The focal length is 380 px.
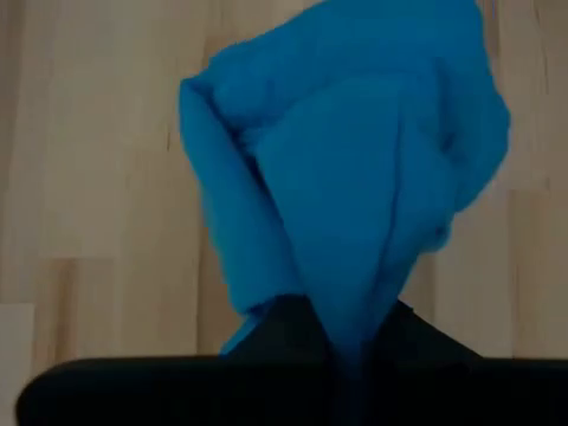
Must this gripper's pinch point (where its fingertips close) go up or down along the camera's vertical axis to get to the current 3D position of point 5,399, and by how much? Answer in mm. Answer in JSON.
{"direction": "down", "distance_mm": 86}

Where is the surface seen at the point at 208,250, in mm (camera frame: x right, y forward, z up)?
(-44, 232, -22)

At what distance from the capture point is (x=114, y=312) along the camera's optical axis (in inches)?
8.99

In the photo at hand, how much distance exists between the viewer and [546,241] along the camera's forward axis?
230 mm

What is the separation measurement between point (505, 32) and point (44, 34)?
0.965ft

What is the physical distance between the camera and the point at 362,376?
7.3cm

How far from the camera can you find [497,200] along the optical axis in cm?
23.3

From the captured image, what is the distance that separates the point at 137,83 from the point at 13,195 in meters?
0.100

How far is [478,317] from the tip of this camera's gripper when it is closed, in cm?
16.2

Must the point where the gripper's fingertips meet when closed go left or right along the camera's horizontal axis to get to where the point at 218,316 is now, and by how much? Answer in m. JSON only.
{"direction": "left", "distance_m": 0.055}

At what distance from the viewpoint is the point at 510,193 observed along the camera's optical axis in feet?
0.764

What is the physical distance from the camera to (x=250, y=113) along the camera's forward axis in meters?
0.159

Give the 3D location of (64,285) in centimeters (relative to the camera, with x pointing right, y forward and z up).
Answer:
(-12.8, 23.0, -4.3)

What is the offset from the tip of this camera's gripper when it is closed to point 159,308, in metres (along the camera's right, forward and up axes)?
(-0.089, 0.120, -0.036)

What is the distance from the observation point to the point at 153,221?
23.4 centimetres

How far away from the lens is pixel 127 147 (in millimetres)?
238

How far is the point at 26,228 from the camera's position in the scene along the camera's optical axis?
0.234 metres

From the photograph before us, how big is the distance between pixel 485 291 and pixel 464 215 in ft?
0.158

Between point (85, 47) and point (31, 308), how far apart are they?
161mm

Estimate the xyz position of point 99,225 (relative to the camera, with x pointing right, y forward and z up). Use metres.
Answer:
(-0.109, 0.234, -0.008)

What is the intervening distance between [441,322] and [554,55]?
190 mm

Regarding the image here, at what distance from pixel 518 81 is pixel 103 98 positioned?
0.264 metres
